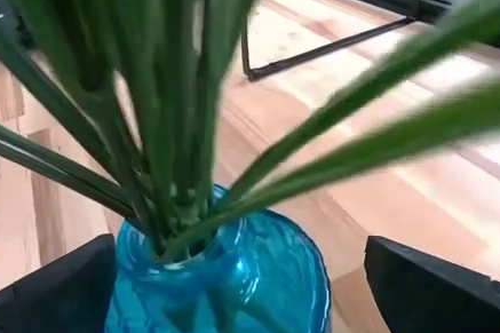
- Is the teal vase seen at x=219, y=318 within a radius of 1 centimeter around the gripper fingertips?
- No.
